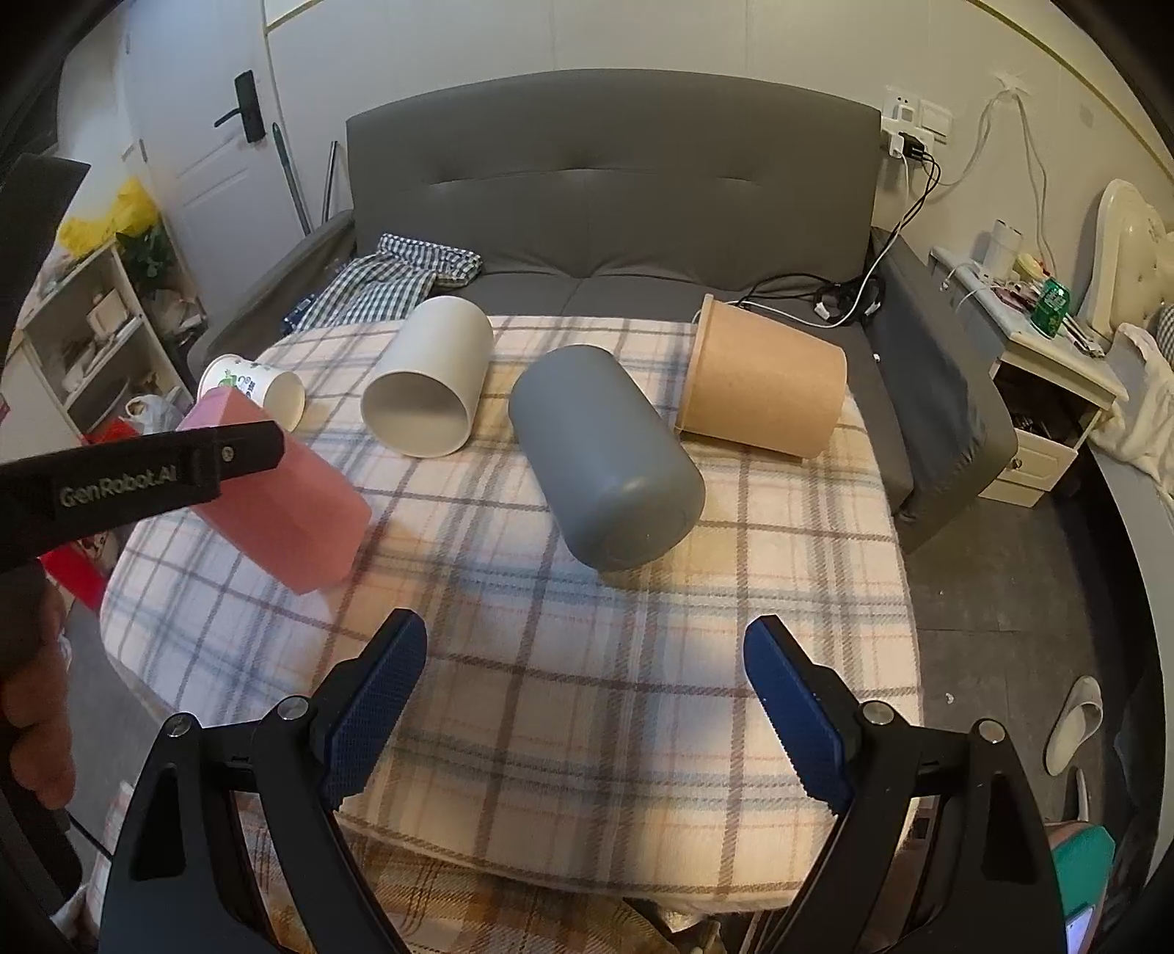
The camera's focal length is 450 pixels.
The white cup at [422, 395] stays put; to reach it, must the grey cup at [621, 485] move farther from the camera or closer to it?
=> farther
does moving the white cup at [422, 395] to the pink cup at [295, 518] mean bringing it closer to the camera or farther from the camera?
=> closer
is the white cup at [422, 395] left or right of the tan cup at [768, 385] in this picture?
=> left
